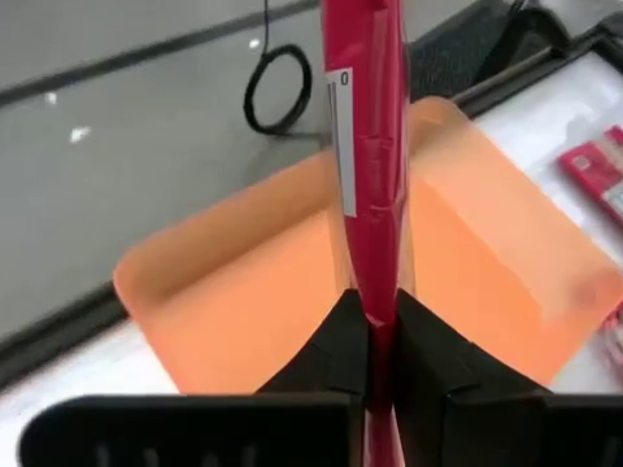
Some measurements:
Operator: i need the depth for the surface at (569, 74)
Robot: Approx. 452 mm.
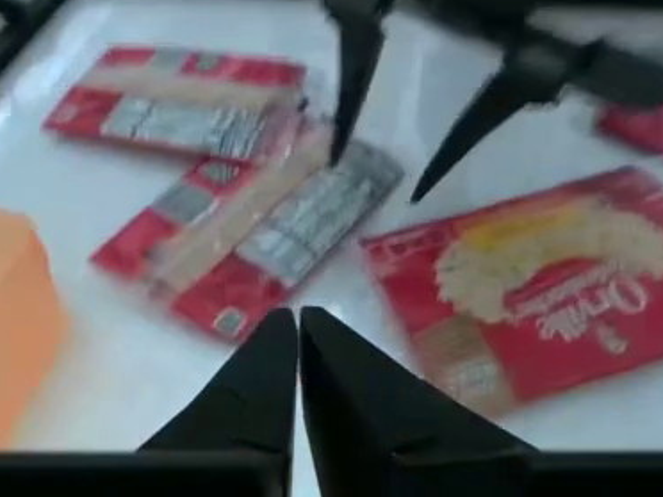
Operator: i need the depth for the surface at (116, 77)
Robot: Approx. 401 mm.
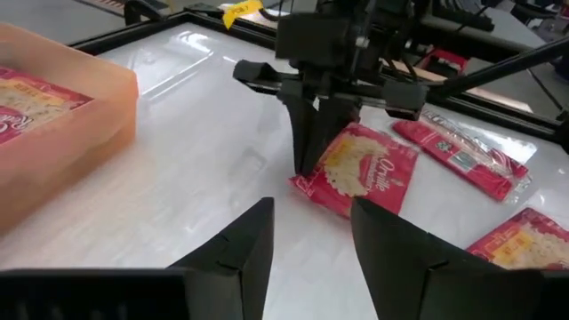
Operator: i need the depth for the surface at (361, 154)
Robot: Approx. 333 mm.
